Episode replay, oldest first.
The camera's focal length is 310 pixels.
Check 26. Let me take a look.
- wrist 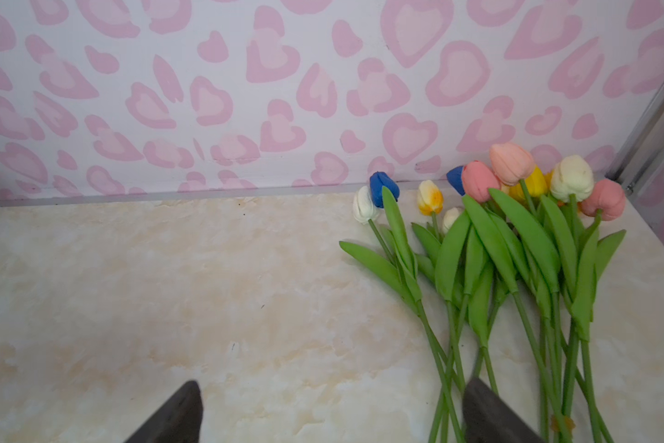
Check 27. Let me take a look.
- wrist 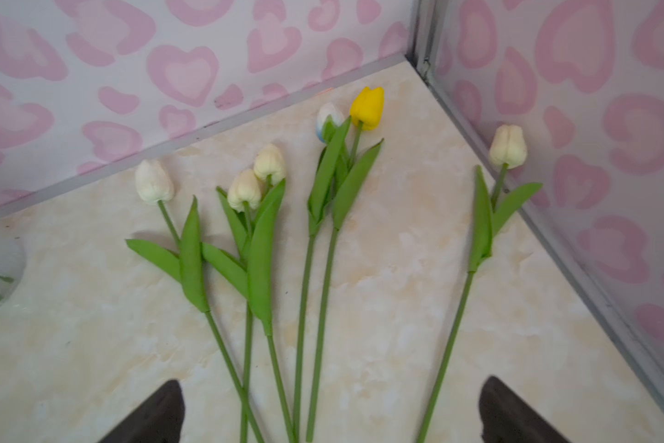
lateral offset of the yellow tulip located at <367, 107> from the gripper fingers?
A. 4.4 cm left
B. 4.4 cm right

B

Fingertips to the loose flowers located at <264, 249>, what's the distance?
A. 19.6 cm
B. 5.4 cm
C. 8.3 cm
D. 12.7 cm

A

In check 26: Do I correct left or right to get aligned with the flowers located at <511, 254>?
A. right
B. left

A

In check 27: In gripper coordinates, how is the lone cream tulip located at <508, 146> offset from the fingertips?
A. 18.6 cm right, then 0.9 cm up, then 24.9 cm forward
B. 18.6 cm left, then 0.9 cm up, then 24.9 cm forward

A

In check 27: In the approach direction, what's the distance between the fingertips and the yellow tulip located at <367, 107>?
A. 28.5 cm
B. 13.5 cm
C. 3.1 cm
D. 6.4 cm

A

